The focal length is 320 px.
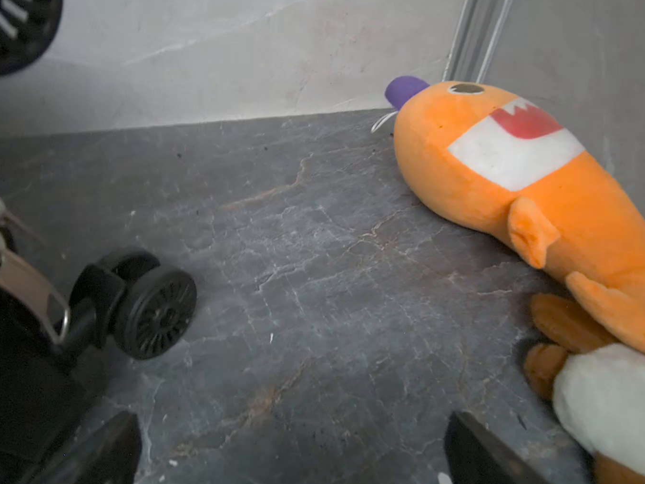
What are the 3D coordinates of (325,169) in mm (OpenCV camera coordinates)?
(2, -71, 337)

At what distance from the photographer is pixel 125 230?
260 mm

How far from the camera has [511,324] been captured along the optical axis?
0.728 ft

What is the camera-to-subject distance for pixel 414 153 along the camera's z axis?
0.25m

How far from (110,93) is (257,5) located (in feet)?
0.65

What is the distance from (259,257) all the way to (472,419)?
0.611 ft

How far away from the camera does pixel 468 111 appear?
226mm

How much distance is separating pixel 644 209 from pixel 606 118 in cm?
8.4

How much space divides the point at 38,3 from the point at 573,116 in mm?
422

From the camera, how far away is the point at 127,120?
385 millimetres

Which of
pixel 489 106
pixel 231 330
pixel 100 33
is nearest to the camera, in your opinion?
pixel 231 330

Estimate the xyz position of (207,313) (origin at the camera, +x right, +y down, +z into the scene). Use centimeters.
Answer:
(-7.9, 4.5, 21.2)

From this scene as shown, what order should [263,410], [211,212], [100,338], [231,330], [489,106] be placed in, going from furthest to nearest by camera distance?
[211,212]
[489,106]
[231,330]
[263,410]
[100,338]

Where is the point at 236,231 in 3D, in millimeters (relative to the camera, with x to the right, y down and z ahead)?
(-74, -8, 267)

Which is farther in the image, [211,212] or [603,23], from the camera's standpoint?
[603,23]

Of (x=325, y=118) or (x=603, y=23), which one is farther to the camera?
(x=325, y=118)

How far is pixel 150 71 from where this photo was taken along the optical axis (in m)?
0.36

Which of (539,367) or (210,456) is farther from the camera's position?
(539,367)

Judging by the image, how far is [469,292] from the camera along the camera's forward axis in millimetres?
238

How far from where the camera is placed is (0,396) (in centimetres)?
10.8

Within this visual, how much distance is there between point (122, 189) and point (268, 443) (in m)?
0.26

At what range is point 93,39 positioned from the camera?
1.101 ft

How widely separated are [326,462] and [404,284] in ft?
0.40
